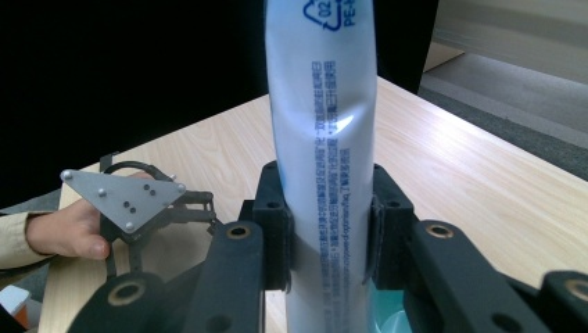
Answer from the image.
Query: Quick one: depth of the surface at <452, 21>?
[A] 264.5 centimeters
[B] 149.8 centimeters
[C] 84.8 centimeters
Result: B
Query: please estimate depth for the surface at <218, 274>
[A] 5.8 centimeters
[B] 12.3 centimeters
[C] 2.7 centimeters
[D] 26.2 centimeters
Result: A
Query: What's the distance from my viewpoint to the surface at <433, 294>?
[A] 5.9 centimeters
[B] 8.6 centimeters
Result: A
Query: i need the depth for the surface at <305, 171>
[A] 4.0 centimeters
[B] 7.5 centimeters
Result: B
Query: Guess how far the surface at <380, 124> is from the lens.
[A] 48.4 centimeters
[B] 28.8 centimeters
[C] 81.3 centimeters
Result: A
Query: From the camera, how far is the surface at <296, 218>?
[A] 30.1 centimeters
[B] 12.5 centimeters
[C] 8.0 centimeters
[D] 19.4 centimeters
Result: C
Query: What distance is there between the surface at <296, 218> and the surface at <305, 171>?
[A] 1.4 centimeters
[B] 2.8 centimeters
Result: A
